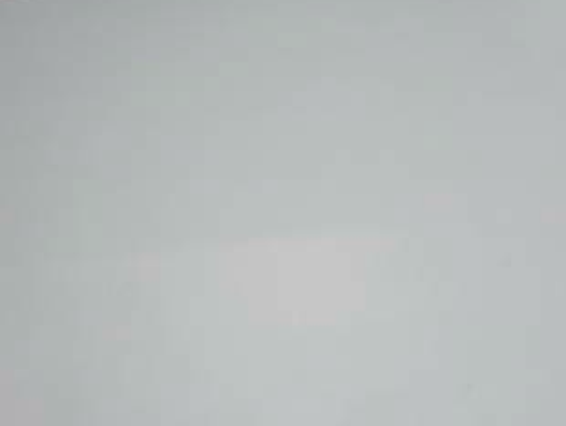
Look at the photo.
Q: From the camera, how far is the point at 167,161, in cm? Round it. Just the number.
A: 40
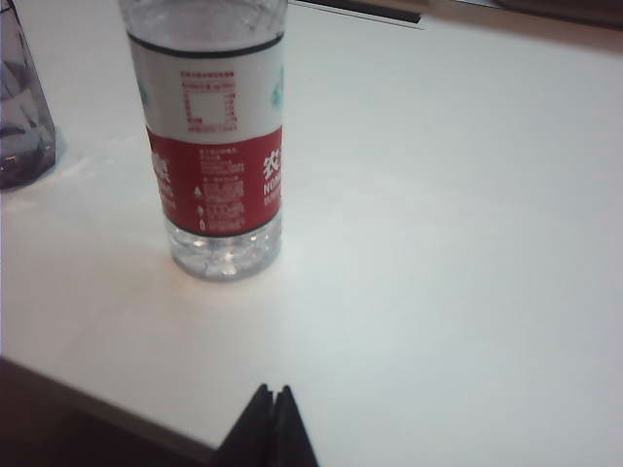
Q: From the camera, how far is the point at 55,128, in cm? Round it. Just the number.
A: 35
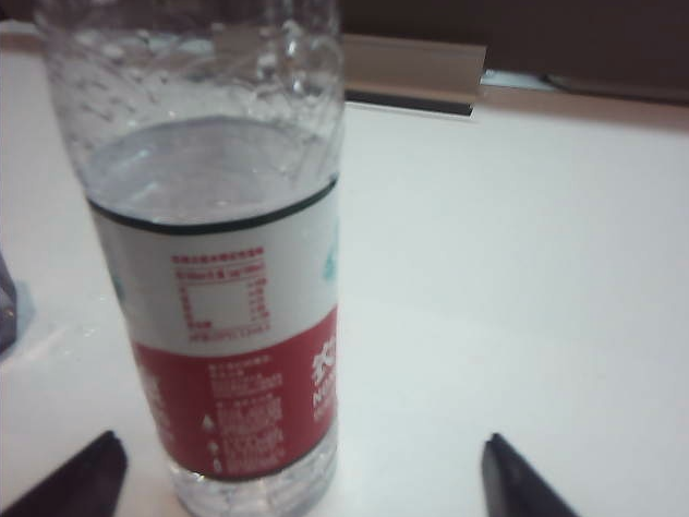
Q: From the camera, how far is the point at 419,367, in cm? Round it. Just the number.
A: 24
